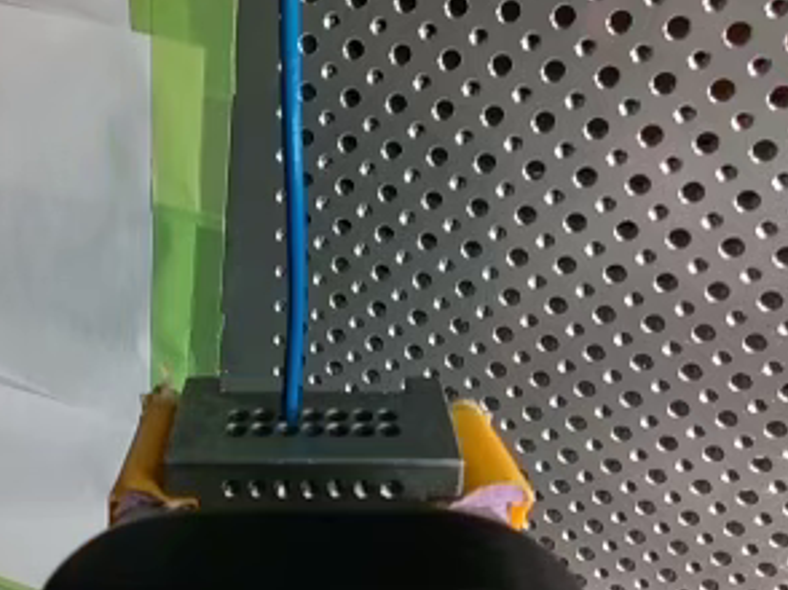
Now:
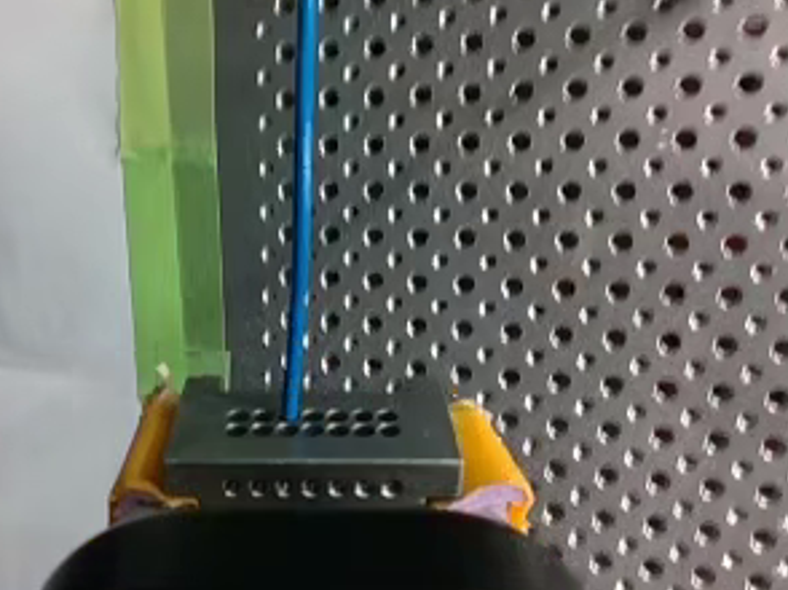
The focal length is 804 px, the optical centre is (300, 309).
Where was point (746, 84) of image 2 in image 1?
out of view
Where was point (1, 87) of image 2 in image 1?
out of view
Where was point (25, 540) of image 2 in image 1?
[16, 200]
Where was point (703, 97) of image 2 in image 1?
out of view
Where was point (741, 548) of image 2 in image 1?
[780, 212]
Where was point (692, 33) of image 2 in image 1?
out of view
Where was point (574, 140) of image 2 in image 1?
out of view
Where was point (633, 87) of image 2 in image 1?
out of view
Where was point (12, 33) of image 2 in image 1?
out of view
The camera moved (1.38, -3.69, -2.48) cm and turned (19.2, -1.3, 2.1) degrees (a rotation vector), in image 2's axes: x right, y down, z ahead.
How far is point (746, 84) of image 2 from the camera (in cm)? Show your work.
Same point in image 1: out of view, so can't triangulate
Depth by eye: about 29.9 cm
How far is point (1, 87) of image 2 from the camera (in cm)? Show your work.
Same point in image 1: out of view, so can't triangulate
Depth by eye: about 40.4 cm
